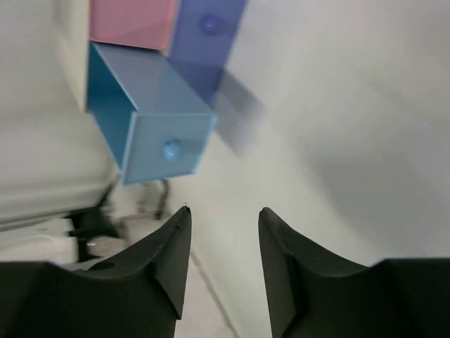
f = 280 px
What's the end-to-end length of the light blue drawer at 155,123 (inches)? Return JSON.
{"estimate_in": 5.6}
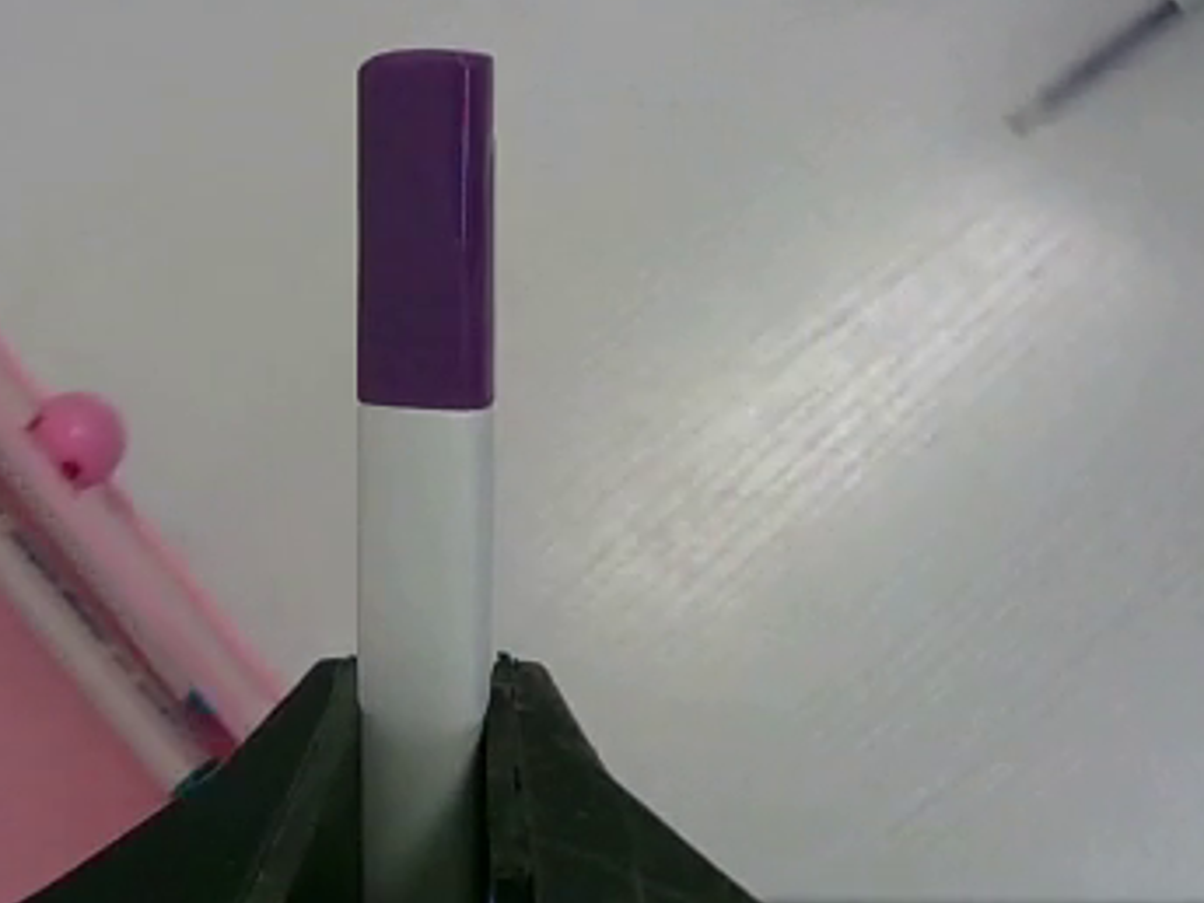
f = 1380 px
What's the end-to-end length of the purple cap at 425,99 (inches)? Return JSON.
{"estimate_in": 1.2}
